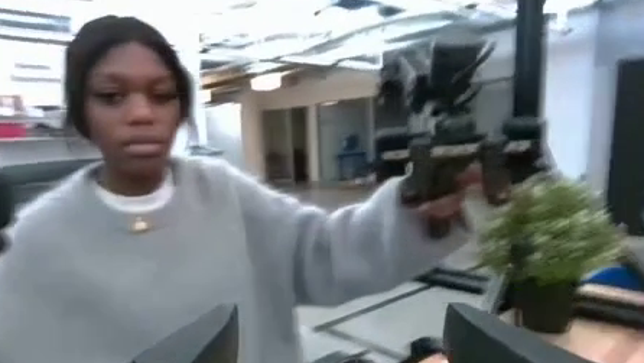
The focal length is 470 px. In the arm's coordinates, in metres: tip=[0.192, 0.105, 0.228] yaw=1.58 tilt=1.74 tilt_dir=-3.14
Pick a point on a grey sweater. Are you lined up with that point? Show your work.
Grey sweater: at (162, 297)
Going straight down, the gripper lands: below the image
Gap right in the image ≈ -0.159 m
Gap up in the image ≈ 0.392 m
Image right, in the arm's axes = (cos(yaw), sin(yaw)) = (cos(1.58), sin(1.58)) = (-0.009, 1.000)
Image up, in the arm's axes = (-sin(yaw), cos(yaw)) = (-1.000, -0.009)
Move = gap right × image right + gap up × image up = -0.159 × (-0.009, 1.000) + 0.392 × (-1.000, -0.009) = (-0.391, -0.163) m
Target = tip + move = (0.192, 0.105) + (-0.391, -0.163) = (-0.199, -0.058) m
Distance to move = √((-0.391)² + (-0.163)²) = 0.424 m
Lined up (within 0.02 m)? 0.424 ≥ 0.02, so no
